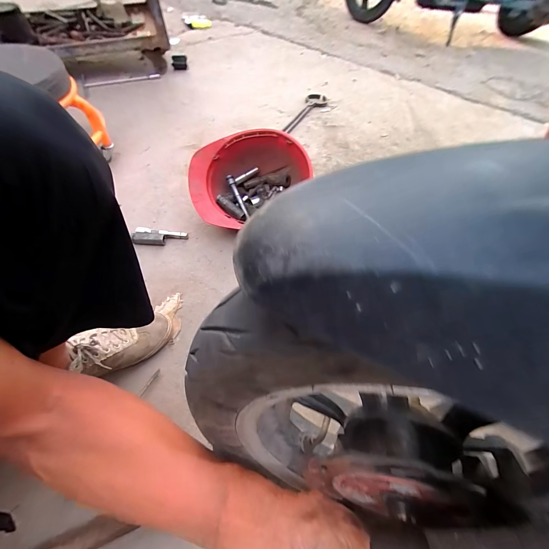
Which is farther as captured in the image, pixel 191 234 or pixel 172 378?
pixel 191 234

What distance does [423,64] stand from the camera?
4.563 ft

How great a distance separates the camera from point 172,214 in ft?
2.356

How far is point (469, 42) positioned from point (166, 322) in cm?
245.4

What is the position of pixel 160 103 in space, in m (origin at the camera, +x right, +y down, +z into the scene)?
(-0.418, -0.624, 0.984)

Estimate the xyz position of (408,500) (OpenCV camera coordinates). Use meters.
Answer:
(0.098, 0.164, 0.196)

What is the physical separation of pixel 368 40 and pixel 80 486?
2.189m

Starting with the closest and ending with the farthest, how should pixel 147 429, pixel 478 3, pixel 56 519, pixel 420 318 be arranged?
1. pixel 420 318
2. pixel 147 429
3. pixel 56 519
4. pixel 478 3

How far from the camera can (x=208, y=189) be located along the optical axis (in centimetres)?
65.6

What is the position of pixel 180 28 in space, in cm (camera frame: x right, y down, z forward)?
(-50.6, -131.7, 144.8)

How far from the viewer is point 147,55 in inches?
41.74

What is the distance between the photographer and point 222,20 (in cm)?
151.9

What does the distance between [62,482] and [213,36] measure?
1862 millimetres

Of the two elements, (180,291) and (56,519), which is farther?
(180,291)

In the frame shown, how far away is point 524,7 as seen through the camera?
59.63 inches

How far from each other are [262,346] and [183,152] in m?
0.871

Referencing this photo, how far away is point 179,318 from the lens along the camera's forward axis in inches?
22.54

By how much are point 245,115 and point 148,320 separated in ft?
3.058

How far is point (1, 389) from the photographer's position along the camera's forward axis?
0.686ft

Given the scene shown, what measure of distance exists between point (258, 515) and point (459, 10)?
240.9 centimetres

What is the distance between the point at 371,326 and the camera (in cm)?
8.2

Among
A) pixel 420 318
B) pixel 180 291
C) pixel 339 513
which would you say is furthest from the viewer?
pixel 180 291

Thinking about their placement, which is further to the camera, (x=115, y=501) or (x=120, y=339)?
(x=120, y=339)
